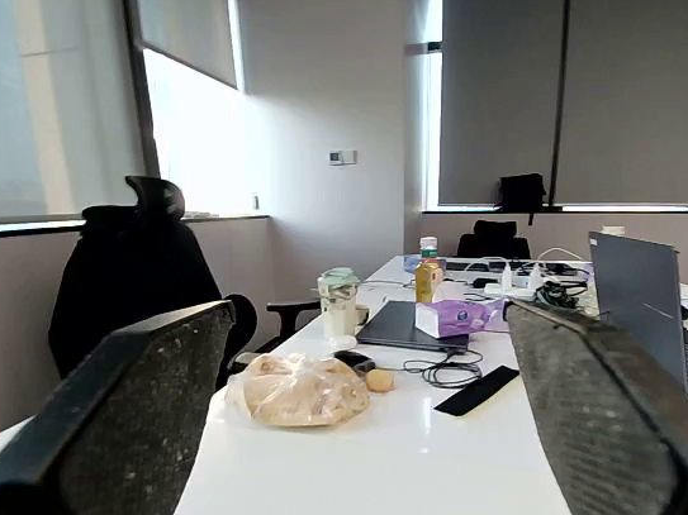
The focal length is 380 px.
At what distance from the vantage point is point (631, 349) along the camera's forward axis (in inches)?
2.31

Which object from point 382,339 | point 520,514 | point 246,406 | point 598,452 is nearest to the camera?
point 598,452

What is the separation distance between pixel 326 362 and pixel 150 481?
1.752ft

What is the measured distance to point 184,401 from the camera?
0.073 meters

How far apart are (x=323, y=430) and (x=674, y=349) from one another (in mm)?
556

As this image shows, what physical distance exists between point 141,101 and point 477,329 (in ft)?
5.258

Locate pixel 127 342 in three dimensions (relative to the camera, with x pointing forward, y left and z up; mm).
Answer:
(64, 36, -14)

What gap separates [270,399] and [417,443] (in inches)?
7.79

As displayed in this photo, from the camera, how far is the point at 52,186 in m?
1.331

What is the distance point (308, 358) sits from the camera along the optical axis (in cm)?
59.3

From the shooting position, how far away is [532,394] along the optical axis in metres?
0.079

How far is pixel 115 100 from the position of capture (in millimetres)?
1559

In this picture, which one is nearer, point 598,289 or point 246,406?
point 246,406

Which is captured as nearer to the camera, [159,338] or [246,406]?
[159,338]

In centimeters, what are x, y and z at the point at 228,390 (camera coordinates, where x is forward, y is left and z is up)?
(51.2, 15.5, -18.0)

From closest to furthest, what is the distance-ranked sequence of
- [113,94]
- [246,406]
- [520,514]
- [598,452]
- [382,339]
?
[598,452]
[520,514]
[246,406]
[382,339]
[113,94]

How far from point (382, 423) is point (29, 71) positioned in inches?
59.14

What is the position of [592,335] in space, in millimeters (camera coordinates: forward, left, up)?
(62, -42, -13)

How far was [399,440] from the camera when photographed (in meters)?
0.468

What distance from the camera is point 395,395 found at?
580mm

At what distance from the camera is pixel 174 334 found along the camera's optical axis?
70 mm

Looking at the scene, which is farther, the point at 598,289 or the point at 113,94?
the point at 113,94

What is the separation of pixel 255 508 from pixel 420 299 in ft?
2.113
